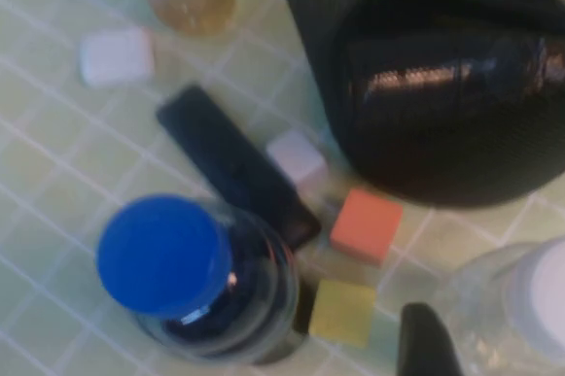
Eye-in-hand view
Would the orange cube at (369, 221) need a longer hook than the bottle at (204, 276) to pull it in to the camera?
yes

If the robot grabbed the orange cube at (369, 221) when it meant to grab the bottle at (204, 276), did it err to the left or right?
right

Because of the orange cube at (369, 221), which side of the frame is the risky lane, right or left?
right

